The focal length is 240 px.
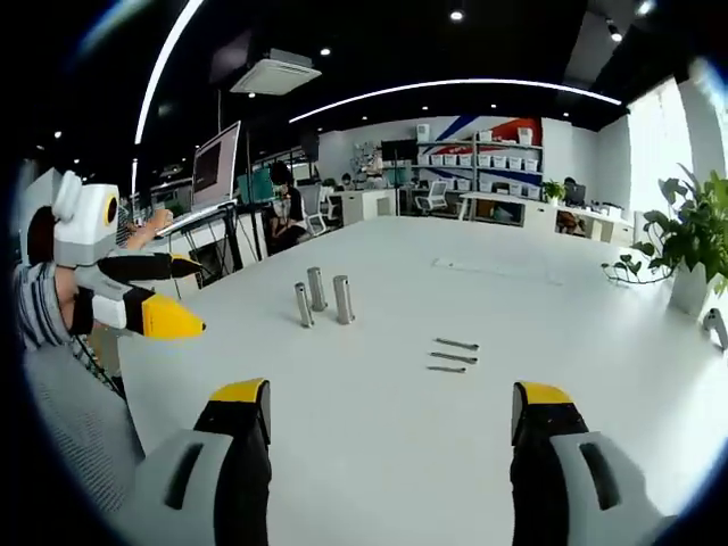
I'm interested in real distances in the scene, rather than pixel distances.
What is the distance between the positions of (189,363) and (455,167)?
5315mm

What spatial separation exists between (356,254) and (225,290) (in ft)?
1.052

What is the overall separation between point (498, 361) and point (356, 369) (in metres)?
0.154

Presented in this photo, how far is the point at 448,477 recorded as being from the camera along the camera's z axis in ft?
0.400

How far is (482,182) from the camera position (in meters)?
4.284

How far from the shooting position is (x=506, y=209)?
396.3 cm

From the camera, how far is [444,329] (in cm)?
29.4

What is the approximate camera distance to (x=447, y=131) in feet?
14.750

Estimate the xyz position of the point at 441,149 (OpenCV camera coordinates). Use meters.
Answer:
(1.375, -2.816, 4.617)

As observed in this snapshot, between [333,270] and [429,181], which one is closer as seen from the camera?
[333,270]

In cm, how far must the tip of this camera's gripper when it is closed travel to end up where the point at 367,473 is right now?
7.9

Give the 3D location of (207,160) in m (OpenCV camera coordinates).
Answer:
(-0.578, -0.396, 0.587)

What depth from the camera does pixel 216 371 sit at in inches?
8.63

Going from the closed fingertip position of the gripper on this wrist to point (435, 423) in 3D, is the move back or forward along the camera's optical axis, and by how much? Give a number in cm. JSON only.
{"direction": "forward", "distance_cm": 4.4}

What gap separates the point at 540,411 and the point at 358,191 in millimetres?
3570

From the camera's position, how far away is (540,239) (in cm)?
71.0

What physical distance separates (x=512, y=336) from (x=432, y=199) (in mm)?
4416

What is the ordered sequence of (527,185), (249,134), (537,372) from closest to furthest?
(537,372) < (249,134) < (527,185)

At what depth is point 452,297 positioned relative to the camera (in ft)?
1.209

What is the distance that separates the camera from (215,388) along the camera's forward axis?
0.195 metres

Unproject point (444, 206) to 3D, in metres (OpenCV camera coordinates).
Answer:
(1.271, -1.401, 4.446)

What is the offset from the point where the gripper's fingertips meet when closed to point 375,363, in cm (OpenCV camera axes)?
(-0.7, 2.8, 11.9)

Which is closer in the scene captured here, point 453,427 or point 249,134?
point 453,427

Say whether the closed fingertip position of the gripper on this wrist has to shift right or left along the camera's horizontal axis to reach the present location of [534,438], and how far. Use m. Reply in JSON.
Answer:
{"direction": "right", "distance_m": 0.066}

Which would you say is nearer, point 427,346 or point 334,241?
point 427,346

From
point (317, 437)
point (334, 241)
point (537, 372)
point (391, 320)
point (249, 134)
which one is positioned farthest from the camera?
point (249, 134)

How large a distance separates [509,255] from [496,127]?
5.071 metres
